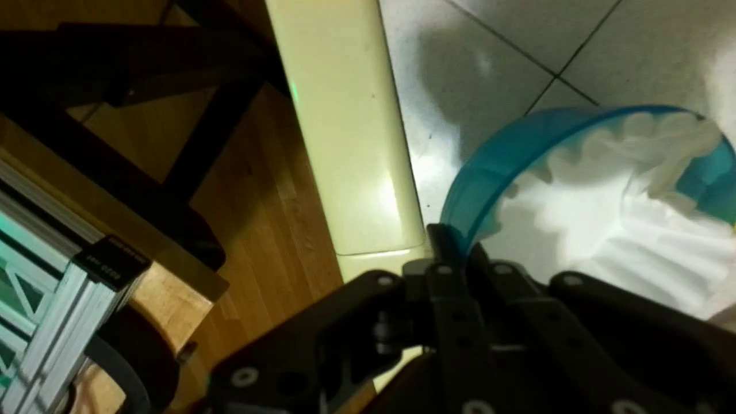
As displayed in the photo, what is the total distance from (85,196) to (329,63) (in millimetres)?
237

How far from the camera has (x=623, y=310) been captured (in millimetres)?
107

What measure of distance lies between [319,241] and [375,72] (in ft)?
3.71

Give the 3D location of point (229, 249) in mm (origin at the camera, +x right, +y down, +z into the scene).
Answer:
(-462, 132, 1377)

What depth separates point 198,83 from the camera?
0.70m

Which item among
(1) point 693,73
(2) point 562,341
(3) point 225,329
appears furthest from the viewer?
(3) point 225,329

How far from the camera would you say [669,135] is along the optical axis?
6.26 inches

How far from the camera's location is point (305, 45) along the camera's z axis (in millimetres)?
206

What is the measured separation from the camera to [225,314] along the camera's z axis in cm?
149.9

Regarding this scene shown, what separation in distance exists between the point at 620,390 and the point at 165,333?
356 mm

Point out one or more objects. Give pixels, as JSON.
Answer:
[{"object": "bowl", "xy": [489, 163]}]

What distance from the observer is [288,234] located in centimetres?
132.0

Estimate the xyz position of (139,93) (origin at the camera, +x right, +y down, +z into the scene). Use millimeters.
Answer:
(-301, -150, 548)

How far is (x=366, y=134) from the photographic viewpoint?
218 millimetres

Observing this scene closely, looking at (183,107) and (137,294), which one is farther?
(183,107)

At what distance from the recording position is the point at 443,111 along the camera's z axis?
212mm

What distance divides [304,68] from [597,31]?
0.14 metres

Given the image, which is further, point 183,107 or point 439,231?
point 183,107
